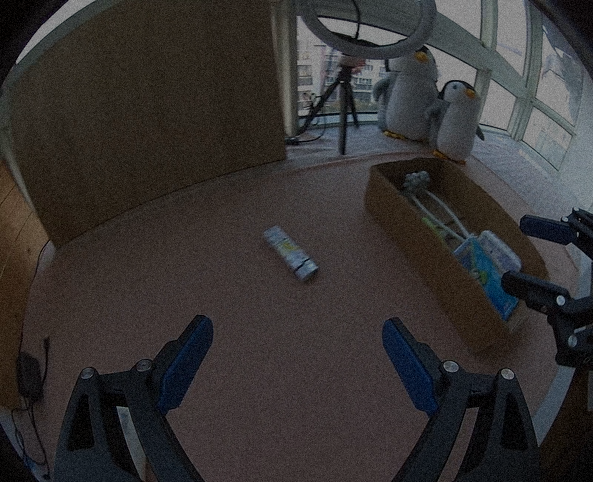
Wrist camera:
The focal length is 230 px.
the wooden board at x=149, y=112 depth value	25.6 cm.
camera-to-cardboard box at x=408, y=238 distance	24.1 cm.
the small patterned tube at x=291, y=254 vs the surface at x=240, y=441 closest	The surface at x=240, y=441.
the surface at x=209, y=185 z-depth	36.3 cm.
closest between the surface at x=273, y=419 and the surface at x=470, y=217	The surface at x=273, y=419.
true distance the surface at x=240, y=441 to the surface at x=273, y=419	3.6 cm.
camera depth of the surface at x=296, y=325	20.9 cm.
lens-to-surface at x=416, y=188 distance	28.9 cm.
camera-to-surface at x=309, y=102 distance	42.4 cm.
